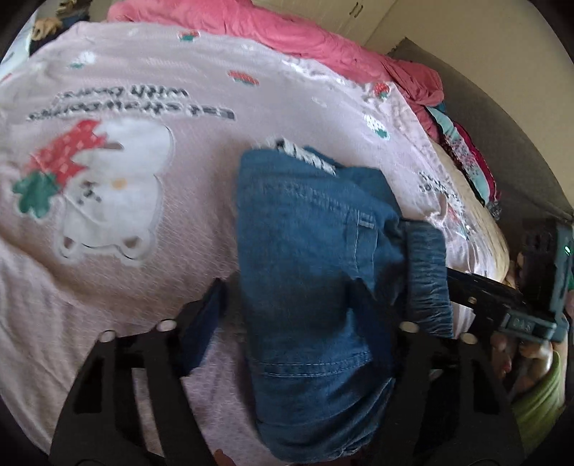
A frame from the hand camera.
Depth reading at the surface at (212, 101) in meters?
About 0.220 meters.
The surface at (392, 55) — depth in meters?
About 1.495 meters.
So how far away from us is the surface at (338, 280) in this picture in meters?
About 0.112 meters.
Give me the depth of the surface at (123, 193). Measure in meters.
About 0.118 meters.
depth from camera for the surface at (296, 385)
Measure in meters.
About 0.081 meters.
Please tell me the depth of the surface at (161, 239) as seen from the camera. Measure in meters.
About 0.116 meters.
